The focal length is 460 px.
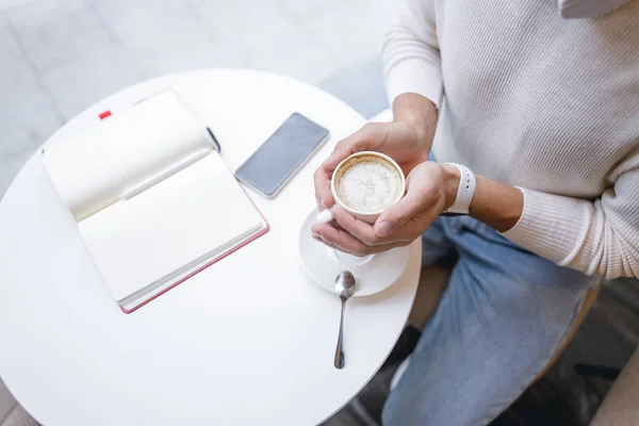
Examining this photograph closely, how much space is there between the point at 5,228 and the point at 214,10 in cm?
143

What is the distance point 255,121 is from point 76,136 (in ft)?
1.18

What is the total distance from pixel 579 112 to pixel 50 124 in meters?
1.77

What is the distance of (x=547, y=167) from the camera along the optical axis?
855 mm

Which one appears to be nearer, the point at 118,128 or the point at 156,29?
the point at 118,128

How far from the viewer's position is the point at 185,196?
2.97 feet

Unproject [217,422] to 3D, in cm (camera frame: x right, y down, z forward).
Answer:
(-17, 35, 77)

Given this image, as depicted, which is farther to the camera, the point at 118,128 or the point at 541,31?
the point at 118,128

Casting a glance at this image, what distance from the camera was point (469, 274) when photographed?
103cm

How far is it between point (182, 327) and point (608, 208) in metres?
0.80

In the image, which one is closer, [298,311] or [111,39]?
[298,311]

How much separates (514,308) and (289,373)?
489 millimetres

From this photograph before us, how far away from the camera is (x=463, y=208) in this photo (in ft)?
2.81

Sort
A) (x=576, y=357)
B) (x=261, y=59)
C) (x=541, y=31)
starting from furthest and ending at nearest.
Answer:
(x=261, y=59) → (x=576, y=357) → (x=541, y=31)

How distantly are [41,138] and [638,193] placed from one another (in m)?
1.85

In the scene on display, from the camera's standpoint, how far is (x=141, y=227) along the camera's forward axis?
0.87 m

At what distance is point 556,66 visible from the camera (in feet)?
2.46

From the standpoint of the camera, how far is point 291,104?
103 cm

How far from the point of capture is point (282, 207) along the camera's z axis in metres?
0.92

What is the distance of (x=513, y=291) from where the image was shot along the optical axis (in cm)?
97

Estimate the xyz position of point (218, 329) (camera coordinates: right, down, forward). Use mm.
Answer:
(-179, 207, 824)

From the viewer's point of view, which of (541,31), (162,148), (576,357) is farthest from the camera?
(576,357)

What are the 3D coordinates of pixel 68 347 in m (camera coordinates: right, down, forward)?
(-0.44, 0.24, 0.81)
